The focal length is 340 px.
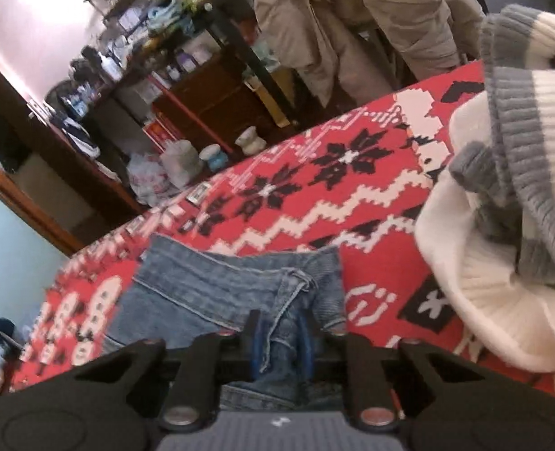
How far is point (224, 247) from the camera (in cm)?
27.2

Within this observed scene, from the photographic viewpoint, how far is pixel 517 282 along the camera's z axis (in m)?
0.097

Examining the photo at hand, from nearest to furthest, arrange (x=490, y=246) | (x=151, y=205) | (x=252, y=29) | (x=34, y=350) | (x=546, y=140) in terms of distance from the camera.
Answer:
(x=546, y=140) < (x=490, y=246) < (x=34, y=350) < (x=252, y=29) < (x=151, y=205)

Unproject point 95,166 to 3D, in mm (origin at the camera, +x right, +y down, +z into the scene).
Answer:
(-1096, -361, 1788)

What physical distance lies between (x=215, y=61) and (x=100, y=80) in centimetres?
78.2

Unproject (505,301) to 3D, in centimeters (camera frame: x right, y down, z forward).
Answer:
(8.2, 2.6, 9.7)

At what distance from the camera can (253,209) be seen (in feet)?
0.937

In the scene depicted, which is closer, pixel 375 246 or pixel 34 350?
pixel 375 246

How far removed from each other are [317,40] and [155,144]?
1.371 metres

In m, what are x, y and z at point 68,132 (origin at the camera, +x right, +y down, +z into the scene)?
(-1.214, -0.551, 1.621)

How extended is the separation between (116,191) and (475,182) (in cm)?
209.8

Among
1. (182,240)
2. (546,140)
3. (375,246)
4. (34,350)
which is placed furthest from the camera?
(34,350)

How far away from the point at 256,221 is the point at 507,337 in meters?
0.207

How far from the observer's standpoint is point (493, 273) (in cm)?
10.4

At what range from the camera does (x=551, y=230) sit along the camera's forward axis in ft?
0.258

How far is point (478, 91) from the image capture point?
21.3 centimetres

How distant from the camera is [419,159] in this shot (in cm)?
20.8

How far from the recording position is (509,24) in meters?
0.082

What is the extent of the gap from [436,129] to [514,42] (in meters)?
0.137

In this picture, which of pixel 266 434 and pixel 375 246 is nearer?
pixel 266 434

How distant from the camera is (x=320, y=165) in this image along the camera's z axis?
271mm

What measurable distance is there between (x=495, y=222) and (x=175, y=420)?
0.127 m

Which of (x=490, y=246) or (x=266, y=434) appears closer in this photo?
(x=266, y=434)
